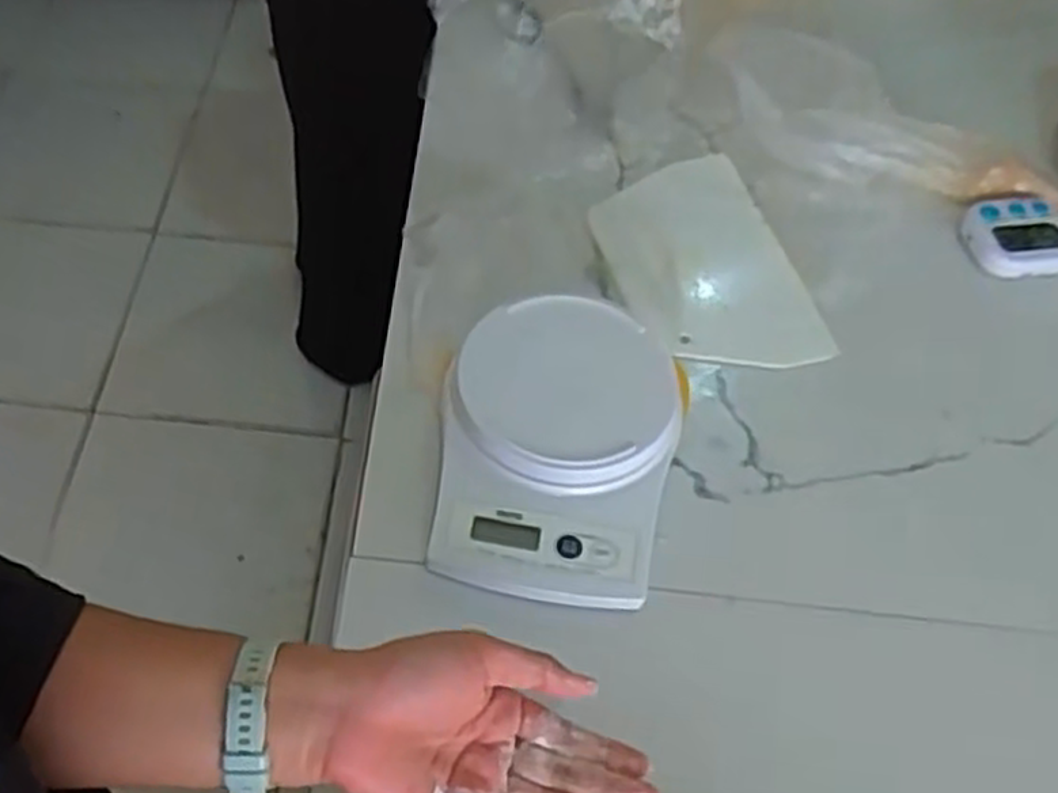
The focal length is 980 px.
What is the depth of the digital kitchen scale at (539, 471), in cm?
57.3
